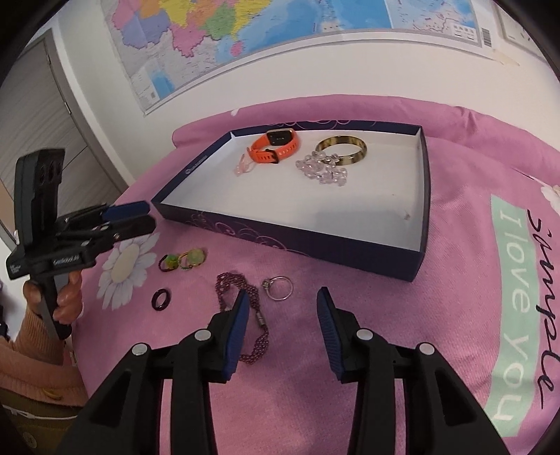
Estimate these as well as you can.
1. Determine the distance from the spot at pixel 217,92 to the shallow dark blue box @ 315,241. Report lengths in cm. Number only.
45.4
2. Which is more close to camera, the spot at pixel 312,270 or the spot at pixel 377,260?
spot at pixel 377,260
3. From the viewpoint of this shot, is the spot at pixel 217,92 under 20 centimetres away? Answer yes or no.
No.
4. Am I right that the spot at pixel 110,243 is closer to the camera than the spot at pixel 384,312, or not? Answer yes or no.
No.
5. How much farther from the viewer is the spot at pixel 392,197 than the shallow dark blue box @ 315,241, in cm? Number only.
3.4
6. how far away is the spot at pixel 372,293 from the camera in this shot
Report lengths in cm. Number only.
12.4
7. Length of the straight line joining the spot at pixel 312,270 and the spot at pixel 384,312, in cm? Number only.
5.7
